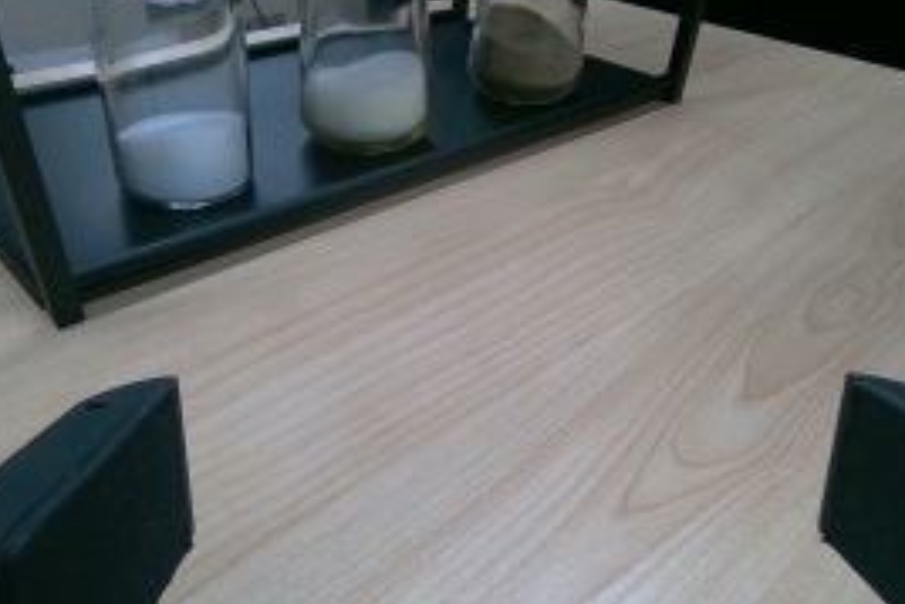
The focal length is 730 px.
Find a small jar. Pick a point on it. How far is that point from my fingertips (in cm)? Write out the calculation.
Where the fingertips would meet: at (492, 407), depth ~ 11.2 cm
Small jar: at (170, 35), depth ~ 27.5 cm
Ahead = object depth - fingertip depth = 27.5 - 11.2 = 16.3 cm
Right of the fingertips ~ -10.6 cm
Down from the fingertips ~ -13.1 cm
Total distance = sqrt(ahead**2 + right**2 + down**2) = sqrt(16.3**2 + (-10.6)**2 + (-13.1)**2) = 23.4 cm
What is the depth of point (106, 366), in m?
0.243
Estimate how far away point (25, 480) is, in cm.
7.0
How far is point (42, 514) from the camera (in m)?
0.065
